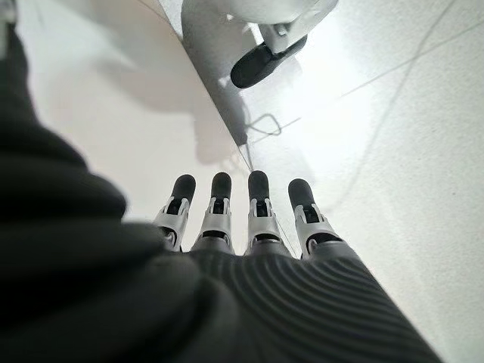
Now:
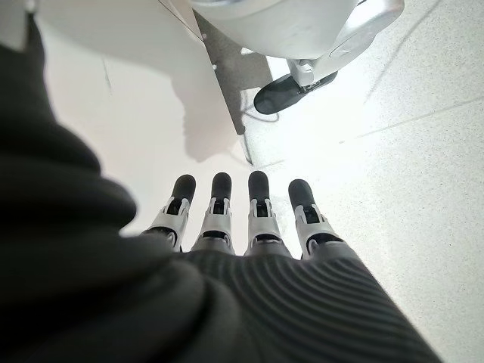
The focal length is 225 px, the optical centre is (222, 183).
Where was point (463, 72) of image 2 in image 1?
[433, 13]
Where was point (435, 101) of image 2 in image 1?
[411, 47]
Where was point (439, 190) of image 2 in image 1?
[433, 138]
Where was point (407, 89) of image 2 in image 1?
[380, 40]
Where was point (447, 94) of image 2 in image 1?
[422, 38]
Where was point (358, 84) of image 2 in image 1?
[331, 43]
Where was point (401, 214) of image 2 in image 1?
[398, 169]
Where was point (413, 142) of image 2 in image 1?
[396, 93]
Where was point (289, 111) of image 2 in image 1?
[267, 83]
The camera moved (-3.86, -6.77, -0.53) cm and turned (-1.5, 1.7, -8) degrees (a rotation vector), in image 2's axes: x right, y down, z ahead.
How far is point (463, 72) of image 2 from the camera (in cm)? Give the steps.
In image 1: (433, 13)
Lens distortion: too large to triangulate
Depth ≈ 46.8 cm
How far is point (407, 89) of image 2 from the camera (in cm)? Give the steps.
In image 1: (380, 40)
Lens distortion: small
With the camera's turn undone = (380, 40) rotated by (1.5, -1.7, 8) degrees = (391, 58)
Disparity in y = 58 - 89 = -31 px
Pixels from centre = 58 - 183 = -125 px
Depth = (focal length × move down - pixels from centre × move ahead) / disparity = (225 × (-6.77) - (-125) × (-0.53)) / (-31) = (-1523.25 - 66.25) / (-31) = -1589.5 / (-31) = 51.3 cm
